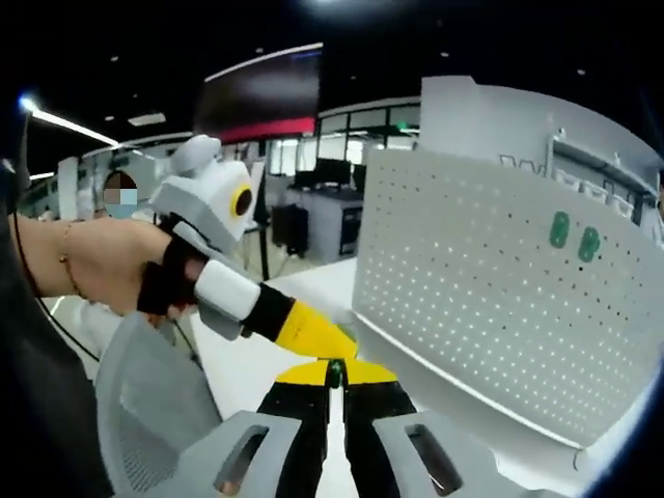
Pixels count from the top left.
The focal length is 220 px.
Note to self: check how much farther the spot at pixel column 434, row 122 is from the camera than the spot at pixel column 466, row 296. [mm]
1943 mm

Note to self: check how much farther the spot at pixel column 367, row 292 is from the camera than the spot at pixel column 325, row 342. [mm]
347 mm

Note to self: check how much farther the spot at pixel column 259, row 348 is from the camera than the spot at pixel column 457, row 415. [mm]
131 mm

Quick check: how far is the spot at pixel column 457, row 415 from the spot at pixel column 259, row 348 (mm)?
383 mm

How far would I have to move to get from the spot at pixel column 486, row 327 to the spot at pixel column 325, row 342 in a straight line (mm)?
289 mm

